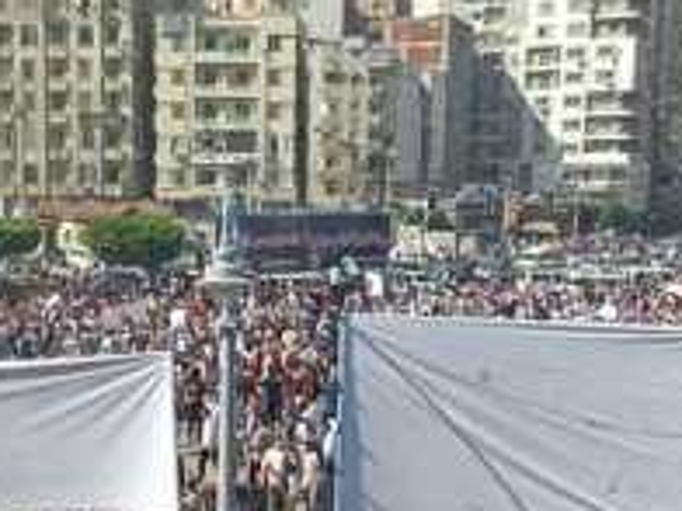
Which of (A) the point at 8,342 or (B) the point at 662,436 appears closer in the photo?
(B) the point at 662,436

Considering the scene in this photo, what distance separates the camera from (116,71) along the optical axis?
7444cm

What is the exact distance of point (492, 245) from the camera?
7765 centimetres

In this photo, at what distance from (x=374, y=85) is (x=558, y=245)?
705 inches

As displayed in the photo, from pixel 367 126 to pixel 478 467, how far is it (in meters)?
70.4

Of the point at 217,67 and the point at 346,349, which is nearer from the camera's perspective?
the point at 346,349

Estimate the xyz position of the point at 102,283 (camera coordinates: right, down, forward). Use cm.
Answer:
(-1031, 122, 4490)

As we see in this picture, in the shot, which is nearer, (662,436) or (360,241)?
(662,436)

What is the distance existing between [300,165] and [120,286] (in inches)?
1365

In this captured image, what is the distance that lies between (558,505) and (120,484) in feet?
11.3

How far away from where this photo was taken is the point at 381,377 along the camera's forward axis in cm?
782

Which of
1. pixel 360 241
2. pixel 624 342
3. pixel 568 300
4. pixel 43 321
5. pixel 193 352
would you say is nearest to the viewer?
pixel 624 342

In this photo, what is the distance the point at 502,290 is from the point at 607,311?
826 centimetres

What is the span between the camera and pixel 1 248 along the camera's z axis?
49485 mm

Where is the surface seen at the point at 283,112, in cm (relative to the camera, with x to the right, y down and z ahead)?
(-420, -991, 7487)

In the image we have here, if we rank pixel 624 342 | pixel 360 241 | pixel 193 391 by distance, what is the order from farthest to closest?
pixel 360 241 → pixel 193 391 → pixel 624 342

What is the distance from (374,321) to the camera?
776cm

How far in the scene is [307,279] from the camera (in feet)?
156

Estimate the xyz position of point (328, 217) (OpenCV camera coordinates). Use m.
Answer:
(-0.75, -1.92, 55.05)

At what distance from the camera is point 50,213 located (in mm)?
71616

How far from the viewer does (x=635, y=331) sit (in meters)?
7.74

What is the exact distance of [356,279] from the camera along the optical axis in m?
41.9

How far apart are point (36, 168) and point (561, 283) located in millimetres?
42143
